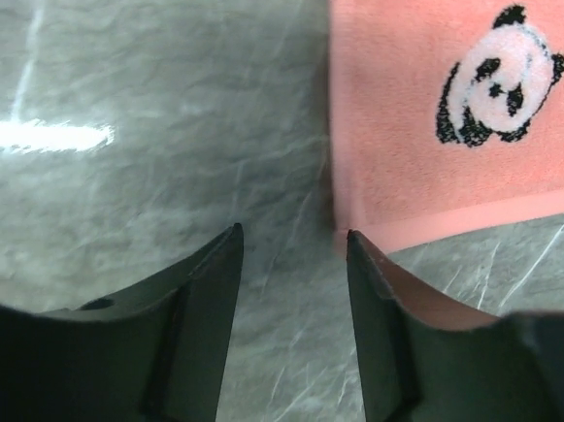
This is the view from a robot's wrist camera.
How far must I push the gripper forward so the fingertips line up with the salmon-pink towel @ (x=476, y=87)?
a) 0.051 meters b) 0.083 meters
a) 0.051 meters
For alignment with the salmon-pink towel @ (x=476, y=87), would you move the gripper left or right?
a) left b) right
b) right
